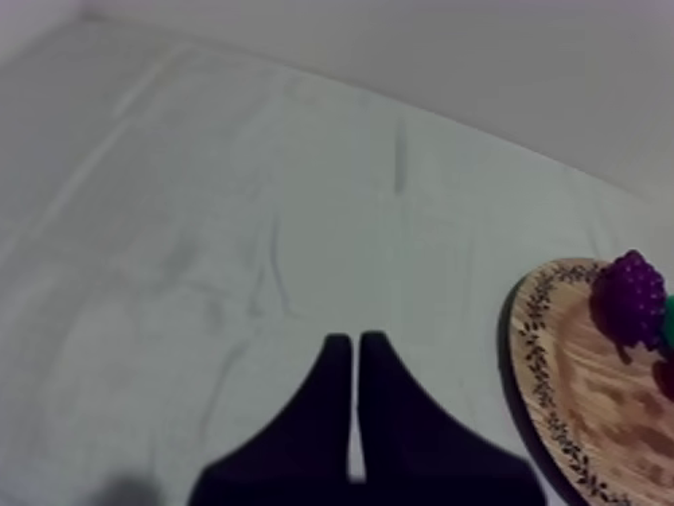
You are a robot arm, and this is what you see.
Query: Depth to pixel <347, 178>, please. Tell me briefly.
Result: 0.499 meters.
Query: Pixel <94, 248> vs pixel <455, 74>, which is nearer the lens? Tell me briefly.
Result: Pixel <94, 248> is the nearer one.
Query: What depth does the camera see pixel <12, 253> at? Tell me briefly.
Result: Depth: 0.339 meters.
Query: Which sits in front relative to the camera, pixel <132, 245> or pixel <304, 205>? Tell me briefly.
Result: Pixel <132, 245>.
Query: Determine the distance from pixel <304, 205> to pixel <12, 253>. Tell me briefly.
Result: Around 0.250 meters.
